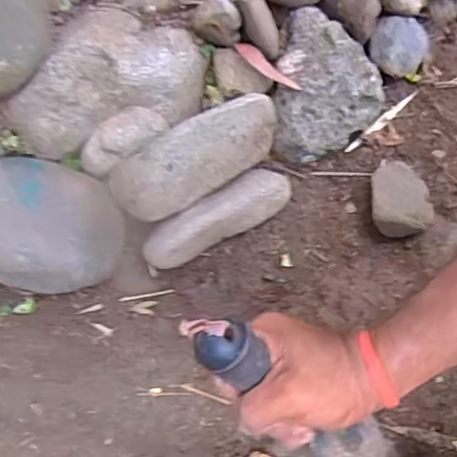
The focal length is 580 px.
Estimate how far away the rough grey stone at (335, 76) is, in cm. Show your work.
Edges: (311, 6), (311, 162)
Real size ~ 15.3 cm
Size in pixels = 162 - 6 = 156 px
Depth = focal length * real size / size in pixels = 580 * 15.3 / 156 = 56.9 cm
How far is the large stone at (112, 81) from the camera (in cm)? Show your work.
Edges: (4, 118), (204, 55)
Real size ~ 19.6 cm
Size in pixels = sqrt((204 - 4)**2 + (118 - 55)**2) = 210 px
Depth = focal length * real size / size in pixels = 580 * 19.6 / 210 = 54.1 cm
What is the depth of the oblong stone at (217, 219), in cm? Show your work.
Edges: (147, 262), (289, 178)
Real size ~ 15.8 cm
Size in pixels = sqrt((289 - 147)**2 + (262 - 178)**2) = 165 px
Depth = focal length * real size / size in pixels = 580 * 15.8 / 165 = 55.5 cm
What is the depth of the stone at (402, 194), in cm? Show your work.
Edges: (399, 161), (399, 238)
Real size ~ 7.6 cm
Size in pixels = 238 - 161 = 77 px
Depth = focal length * real size / size in pixels = 580 * 7.6 / 77 = 57.2 cm
